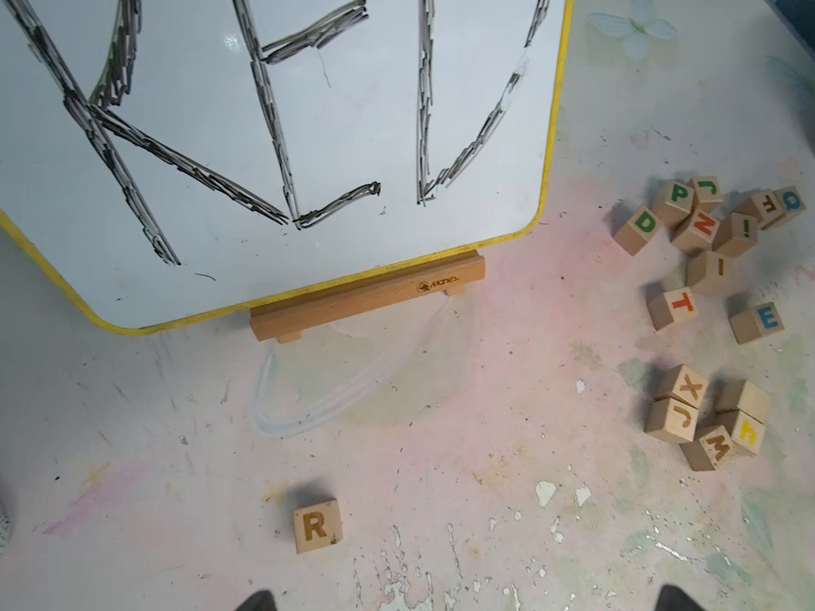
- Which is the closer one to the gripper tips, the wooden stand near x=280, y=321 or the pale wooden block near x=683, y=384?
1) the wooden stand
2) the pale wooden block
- 1
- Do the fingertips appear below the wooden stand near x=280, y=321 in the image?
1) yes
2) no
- 1
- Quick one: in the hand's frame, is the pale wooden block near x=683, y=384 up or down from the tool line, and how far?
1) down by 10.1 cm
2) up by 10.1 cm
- 1
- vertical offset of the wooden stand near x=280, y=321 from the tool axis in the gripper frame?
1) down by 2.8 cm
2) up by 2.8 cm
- 1
